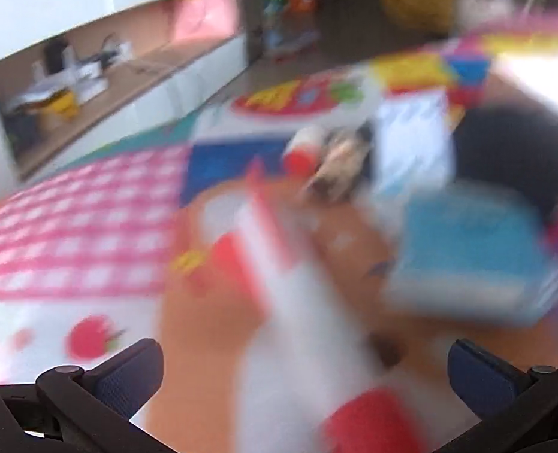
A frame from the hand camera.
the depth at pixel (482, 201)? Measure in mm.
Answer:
185
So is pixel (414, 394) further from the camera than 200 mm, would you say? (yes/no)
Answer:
no
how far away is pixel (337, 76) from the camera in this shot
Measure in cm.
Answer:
47.7
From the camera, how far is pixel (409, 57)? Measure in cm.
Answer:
52.3
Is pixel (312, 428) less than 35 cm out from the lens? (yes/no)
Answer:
yes
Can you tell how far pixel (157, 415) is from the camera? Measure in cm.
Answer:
17.2
